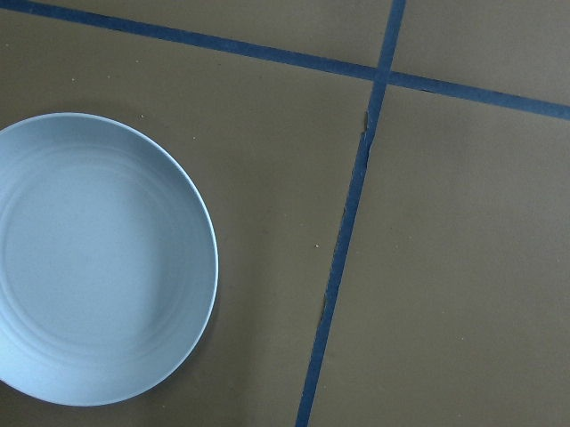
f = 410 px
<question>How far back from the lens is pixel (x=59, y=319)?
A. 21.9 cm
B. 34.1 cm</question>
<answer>B. 34.1 cm</answer>
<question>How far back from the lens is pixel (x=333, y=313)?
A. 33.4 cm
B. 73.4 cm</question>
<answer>A. 33.4 cm</answer>
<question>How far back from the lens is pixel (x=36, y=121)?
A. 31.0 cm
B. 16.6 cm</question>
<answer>A. 31.0 cm</answer>
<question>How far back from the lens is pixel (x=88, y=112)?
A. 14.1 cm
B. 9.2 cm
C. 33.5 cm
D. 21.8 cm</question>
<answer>C. 33.5 cm</answer>
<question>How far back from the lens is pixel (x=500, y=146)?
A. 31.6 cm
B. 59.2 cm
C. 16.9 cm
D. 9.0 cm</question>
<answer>A. 31.6 cm</answer>
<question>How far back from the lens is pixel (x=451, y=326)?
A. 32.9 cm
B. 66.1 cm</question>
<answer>A. 32.9 cm</answer>
